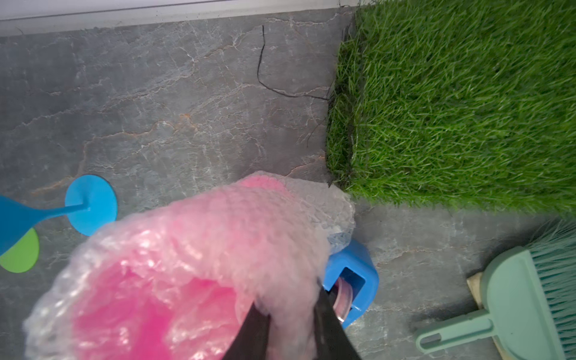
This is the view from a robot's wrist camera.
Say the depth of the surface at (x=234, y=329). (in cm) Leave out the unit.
8.9
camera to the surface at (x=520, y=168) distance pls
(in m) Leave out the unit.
0.173
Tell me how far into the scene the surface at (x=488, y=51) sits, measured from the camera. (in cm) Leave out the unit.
16.5
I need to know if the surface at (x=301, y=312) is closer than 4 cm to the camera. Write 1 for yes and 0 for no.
0
